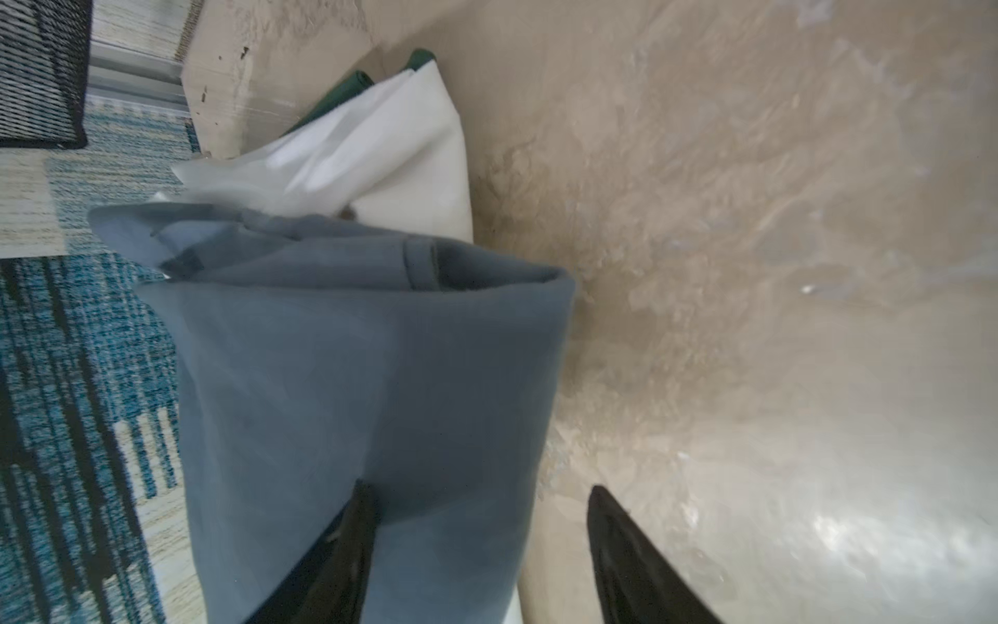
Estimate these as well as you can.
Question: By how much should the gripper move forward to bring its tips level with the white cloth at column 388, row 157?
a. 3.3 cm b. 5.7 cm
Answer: b. 5.7 cm

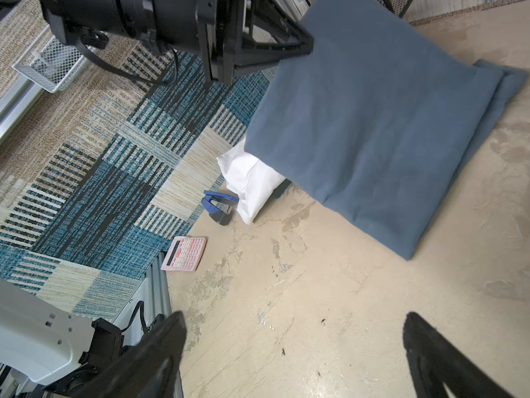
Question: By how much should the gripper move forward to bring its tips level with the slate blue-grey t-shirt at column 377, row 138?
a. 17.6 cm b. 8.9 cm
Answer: a. 17.6 cm

